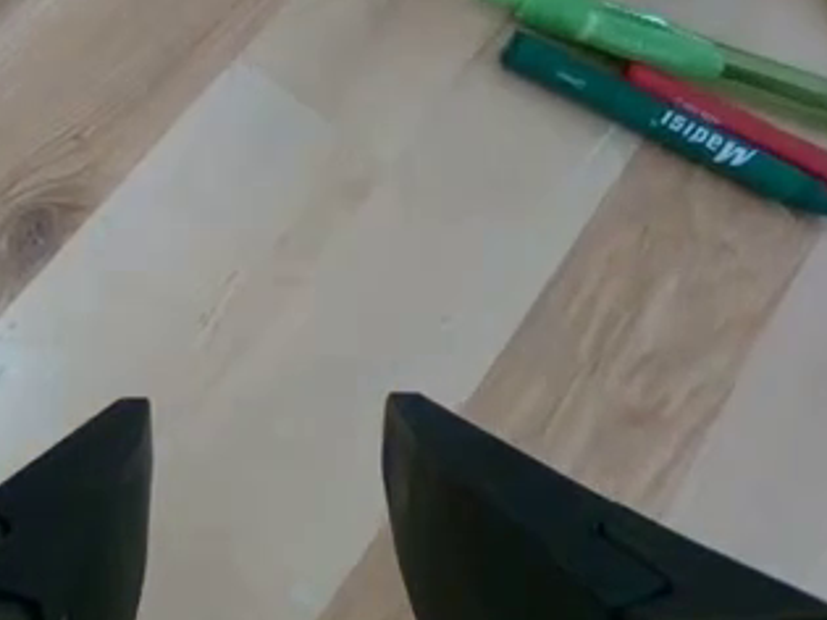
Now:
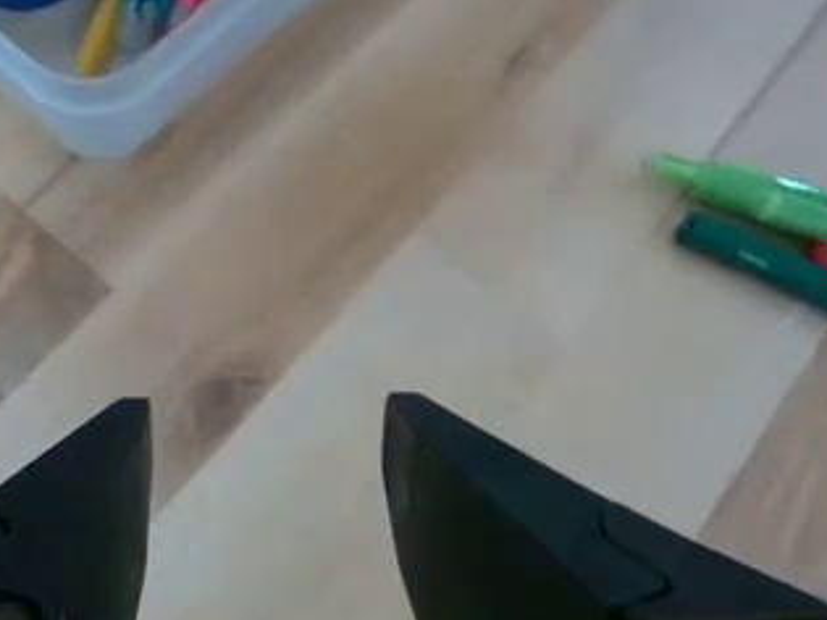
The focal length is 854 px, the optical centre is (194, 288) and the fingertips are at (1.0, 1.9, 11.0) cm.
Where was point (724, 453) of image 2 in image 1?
[533, 270]
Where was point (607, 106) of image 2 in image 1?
out of view
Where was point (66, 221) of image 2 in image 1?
out of view
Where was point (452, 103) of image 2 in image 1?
out of view
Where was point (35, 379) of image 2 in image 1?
out of view
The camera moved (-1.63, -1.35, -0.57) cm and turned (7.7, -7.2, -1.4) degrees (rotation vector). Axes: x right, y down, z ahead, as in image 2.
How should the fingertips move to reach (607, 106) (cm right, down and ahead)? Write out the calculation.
Same point in image 1: out of view, so can't triangulate
Depth by eye ≈ 22.2 cm
Right of the camera = (x - centre x) · depth / focal length = (607 - 194) · 22.2 / 854 = 10.7 cm
Down from the camera = (y - centre y) · depth / focal length = (106 - 288) · 22.2 / 854 = -4.7 cm
From the fingertips = (right, down, depth) - fingertips = (10.7, -4.7, 22.2) - (1.0, 1.9, 11.0) = (9.7, -6.6, 11.2) cm
Between the fingers? no
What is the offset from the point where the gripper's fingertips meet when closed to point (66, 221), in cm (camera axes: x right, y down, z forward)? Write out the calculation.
Same point in image 1: out of view, so can't triangulate
Depth by eye ≈ 21.0 cm
Right of the camera = (x - centre x) · depth / focal length = (66 - 194) · 21.0 / 854 = -3.1 cm
Down from the camera = (y - centre y) · depth / focal length = (221 - 288) · 21.0 / 854 = -1.6 cm
From the fingertips = (right, down, depth) - fingertips = (-3.1, -1.6, 21.0) - (1.0, 1.9, 11.0) = (-4.1, -3.5, 10.0) cm
Between the fingers? no
